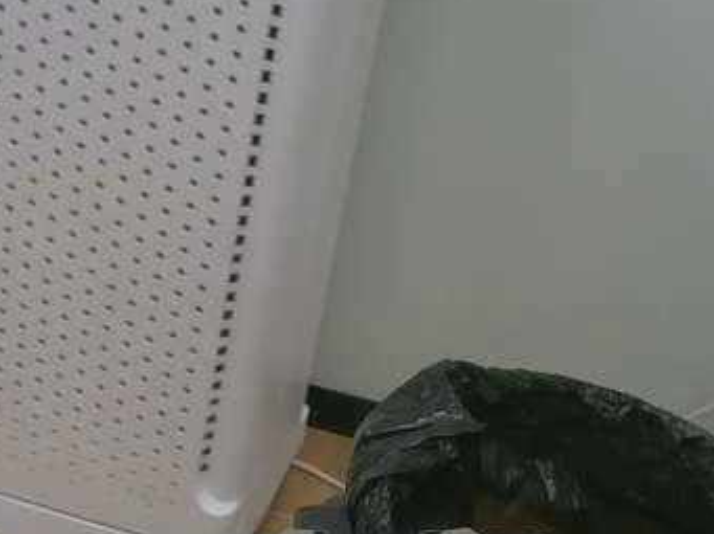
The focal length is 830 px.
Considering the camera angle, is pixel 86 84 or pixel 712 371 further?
pixel 712 371

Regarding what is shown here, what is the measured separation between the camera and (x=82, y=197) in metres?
0.577

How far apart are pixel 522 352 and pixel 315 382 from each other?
27.4cm

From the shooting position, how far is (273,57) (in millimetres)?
547

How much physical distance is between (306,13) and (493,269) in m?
0.552

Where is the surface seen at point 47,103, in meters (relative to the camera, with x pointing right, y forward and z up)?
(-0.213, 0.567, 0.112)

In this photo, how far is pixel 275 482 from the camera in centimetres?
78.4

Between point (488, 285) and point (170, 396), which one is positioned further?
point (488, 285)

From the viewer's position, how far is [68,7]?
0.551 meters

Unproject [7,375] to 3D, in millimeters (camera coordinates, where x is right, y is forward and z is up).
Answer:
(-269, 617, -84)

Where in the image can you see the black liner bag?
[635,509]

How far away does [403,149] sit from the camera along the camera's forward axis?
101.6cm

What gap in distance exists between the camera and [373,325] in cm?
107.0

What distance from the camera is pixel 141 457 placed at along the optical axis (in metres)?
0.611

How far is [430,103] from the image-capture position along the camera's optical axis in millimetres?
999

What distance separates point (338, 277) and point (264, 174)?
50.7 centimetres

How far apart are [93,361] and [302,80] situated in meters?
0.255

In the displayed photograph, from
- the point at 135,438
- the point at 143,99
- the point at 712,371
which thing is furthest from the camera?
the point at 712,371
